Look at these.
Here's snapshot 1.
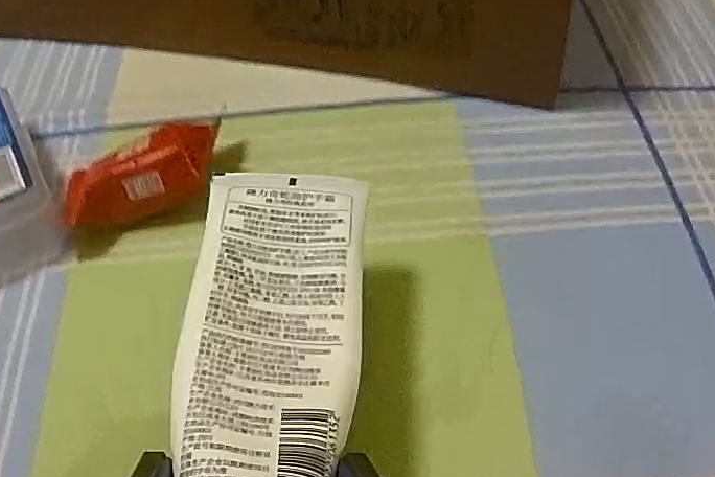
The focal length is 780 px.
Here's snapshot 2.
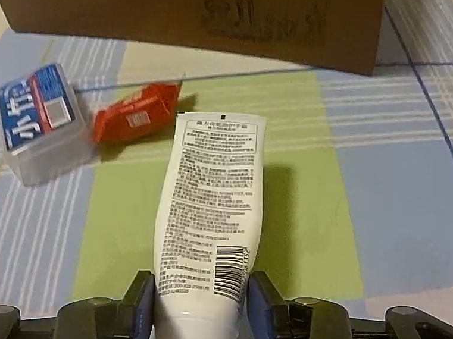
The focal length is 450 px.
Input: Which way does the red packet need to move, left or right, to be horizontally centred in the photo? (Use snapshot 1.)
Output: right
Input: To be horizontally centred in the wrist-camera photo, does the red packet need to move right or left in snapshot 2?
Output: right
